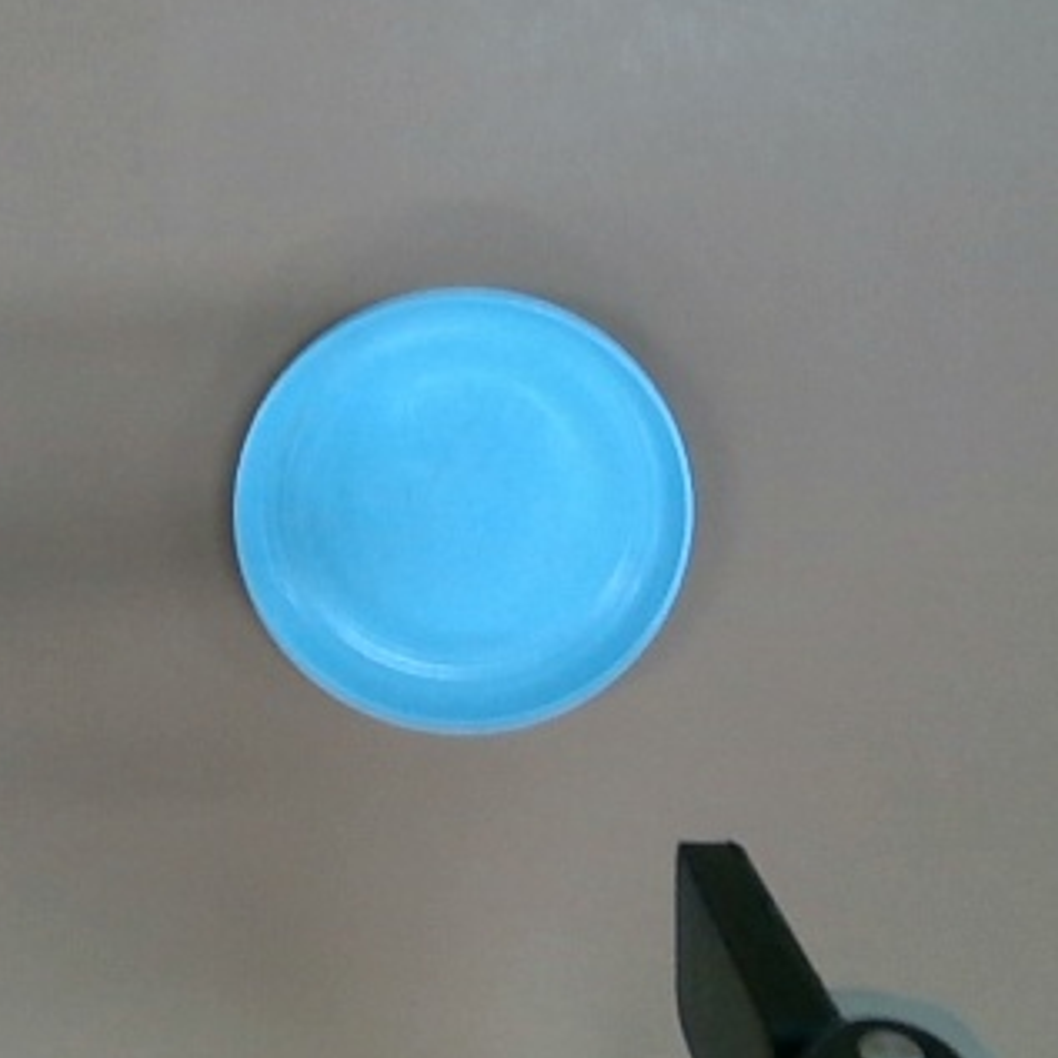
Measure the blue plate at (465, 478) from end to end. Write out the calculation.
Physical span ≈ 19.7 cm
Edges: (235, 512), (692, 512)
Apparent span = 692 - 235 = 457 px
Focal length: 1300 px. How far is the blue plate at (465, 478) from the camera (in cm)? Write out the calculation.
Depth = focal length · physical span / apparent span = 1300 · 19.7 / 457 = 56.0 cm
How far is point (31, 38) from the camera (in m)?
0.55
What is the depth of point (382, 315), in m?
0.54
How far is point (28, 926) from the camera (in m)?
0.63
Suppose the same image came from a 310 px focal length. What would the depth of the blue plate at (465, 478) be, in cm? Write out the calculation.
Depth = focal length · physical span / apparent span = 310 · 19.7 / 457 = 13.4 cm
